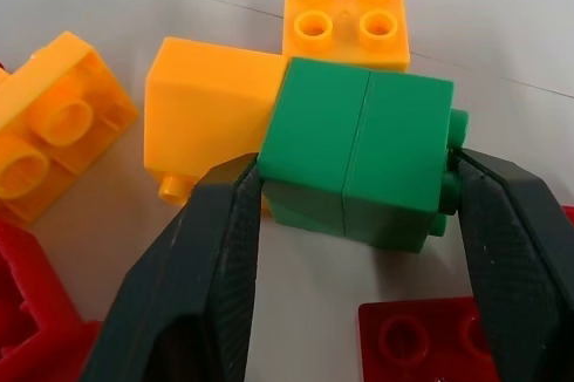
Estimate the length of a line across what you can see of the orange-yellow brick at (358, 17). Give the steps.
Real size ≈ 2.9 cm
Edges: (285, 17), (404, 17)
Size in the image = 404 - 285 = 119 px
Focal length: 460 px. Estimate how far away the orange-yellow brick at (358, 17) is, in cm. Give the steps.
Depth = focal length · real size / size in the image = 460 · 2.9 / 119 = 11.2 cm
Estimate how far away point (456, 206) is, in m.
0.10
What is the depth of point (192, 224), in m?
0.07
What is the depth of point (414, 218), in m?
0.09
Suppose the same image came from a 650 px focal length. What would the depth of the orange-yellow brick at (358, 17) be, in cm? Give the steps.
Depth = focal length · real size / size in the image = 650 · 2.9 / 119 = 15.8 cm
